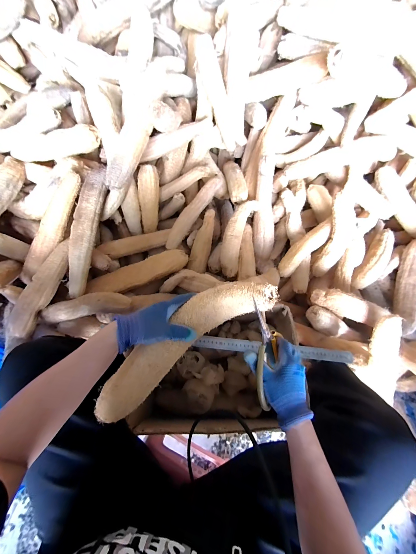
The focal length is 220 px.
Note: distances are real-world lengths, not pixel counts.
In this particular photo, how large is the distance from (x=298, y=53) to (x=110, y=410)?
1.123 metres

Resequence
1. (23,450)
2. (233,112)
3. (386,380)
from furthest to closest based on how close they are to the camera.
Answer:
(233,112), (386,380), (23,450)

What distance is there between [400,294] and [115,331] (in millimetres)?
1012

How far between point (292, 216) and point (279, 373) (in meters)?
0.674

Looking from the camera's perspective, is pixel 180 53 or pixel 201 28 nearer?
pixel 201 28

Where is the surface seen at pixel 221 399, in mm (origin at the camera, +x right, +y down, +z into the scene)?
(39, 351, 644)

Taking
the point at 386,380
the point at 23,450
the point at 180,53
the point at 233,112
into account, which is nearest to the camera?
the point at 23,450

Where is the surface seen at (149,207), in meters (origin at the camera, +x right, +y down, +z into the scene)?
(-0.220, -0.261, 0.839)

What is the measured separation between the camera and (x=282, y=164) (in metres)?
1.004

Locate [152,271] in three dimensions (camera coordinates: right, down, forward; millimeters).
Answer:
(-190, -20, 772)

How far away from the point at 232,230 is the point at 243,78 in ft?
1.678

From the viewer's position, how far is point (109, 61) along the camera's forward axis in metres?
0.726

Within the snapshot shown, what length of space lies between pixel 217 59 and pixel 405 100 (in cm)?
76.3

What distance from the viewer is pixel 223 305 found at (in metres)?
0.387

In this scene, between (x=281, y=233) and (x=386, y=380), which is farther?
(x=281, y=233)

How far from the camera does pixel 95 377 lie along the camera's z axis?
336 millimetres

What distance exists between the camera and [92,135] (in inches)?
26.35

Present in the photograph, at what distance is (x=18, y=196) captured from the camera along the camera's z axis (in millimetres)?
819

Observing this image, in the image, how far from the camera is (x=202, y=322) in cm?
38.9

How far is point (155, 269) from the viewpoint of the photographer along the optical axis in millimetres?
773

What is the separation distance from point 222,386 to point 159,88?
899 mm

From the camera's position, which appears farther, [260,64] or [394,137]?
[394,137]

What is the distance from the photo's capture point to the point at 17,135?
78.8cm
